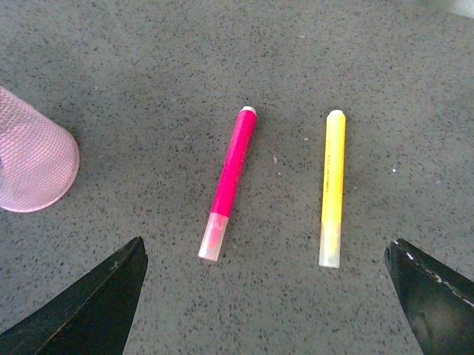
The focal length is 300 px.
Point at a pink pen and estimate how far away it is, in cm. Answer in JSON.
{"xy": [246, 122], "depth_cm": 24.9}
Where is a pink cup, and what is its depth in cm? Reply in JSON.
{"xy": [38, 151], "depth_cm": 19.9}
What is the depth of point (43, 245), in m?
0.236
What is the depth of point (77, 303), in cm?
6.8
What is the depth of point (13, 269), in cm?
23.2
